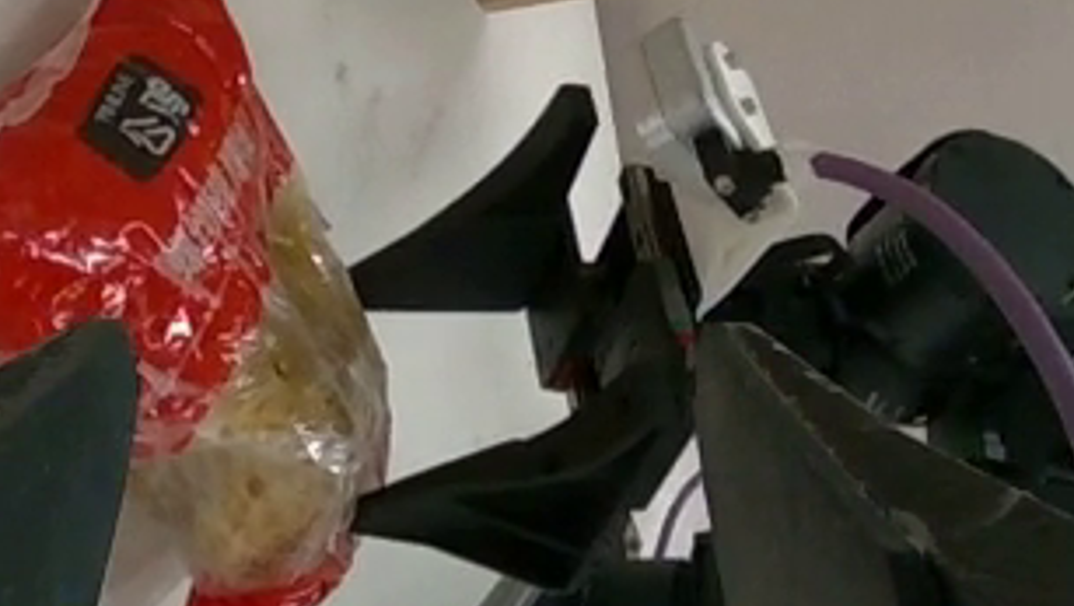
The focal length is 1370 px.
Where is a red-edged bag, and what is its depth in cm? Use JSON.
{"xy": [124, 183], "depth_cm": 35.1}
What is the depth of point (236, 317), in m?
0.371
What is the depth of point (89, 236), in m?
0.338
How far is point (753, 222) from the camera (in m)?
0.399
